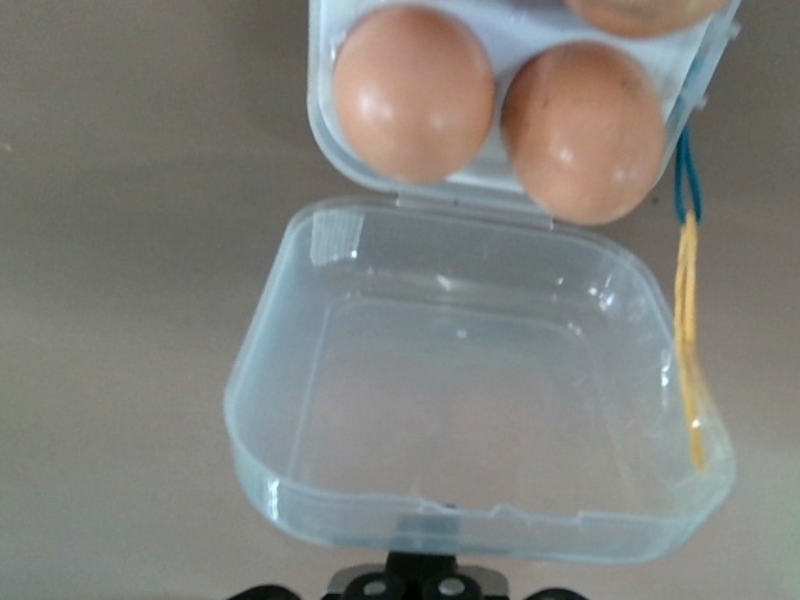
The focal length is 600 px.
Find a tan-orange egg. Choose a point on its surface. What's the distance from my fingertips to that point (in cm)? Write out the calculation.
Where the fingertips would meet: at (428, 541), depth ≈ 16.4 cm
Tan-orange egg: at (415, 80), depth ≈ 14.6 cm
Ahead = object depth - fingertip depth = 14.6 - 16.4 = -1.8 cm
Right of the fingertips ≈ -0.2 cm
Down from the fingertips ≈ -12.1 cm
Straight-line distance = sqrt(ahead^2 + right^2 + down^2) = sqrt((-1.8)^2 + (-0.2)^2 + (-12.1)^2) = 12.2 cm
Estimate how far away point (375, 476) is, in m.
0.17
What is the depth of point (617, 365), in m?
0.18
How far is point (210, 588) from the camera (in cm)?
42.2
